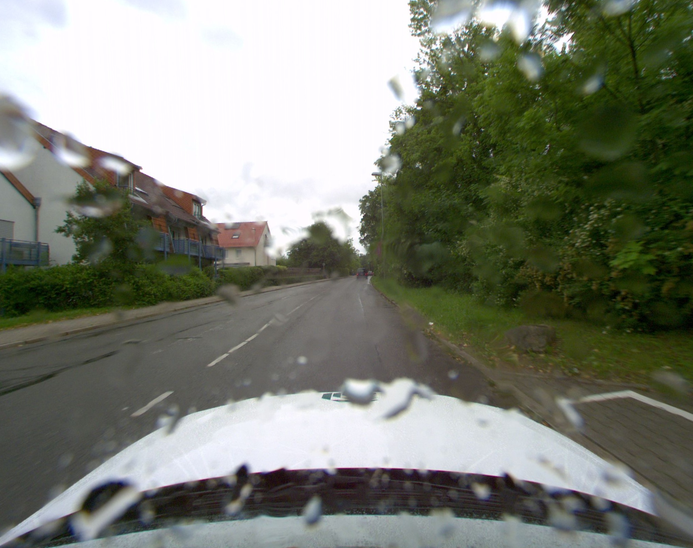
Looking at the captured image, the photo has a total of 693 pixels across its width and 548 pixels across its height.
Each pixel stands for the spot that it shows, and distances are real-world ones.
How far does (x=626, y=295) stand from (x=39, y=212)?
2600 cm

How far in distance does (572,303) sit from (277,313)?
29.1 feet

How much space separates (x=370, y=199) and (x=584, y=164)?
4426 cm

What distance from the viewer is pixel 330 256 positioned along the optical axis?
73982 mm

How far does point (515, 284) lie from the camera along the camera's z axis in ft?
28.4

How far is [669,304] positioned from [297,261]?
73.3 m

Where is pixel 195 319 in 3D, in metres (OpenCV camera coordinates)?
(-5.16, 1.53, 11.37)

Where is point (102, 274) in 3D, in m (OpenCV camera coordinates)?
(-11.63, 0.01, 15.74)

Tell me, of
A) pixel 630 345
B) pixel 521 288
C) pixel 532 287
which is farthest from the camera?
pixel 521 288

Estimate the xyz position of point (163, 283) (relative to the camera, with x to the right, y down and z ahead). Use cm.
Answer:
(-973, 50, 1759)

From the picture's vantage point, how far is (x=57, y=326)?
10.5 metres

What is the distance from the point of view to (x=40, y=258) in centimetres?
1725

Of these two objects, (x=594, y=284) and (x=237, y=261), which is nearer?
(x=594, y=284)

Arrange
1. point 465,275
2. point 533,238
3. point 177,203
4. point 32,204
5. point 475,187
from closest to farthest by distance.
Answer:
point 533,238 < point 465,275 < point 475,187 < point 32,204 < point 177,203

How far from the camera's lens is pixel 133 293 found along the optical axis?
1590 cm

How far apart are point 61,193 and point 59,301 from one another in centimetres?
721

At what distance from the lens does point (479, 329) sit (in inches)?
271

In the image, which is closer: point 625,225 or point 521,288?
point 625,225

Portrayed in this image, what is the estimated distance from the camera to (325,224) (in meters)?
75.3

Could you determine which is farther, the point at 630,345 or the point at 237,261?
the point at 237,261

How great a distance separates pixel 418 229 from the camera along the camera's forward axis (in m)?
18.7

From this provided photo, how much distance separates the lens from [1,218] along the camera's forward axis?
17.0 meters

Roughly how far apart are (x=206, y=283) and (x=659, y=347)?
22125 millimetres
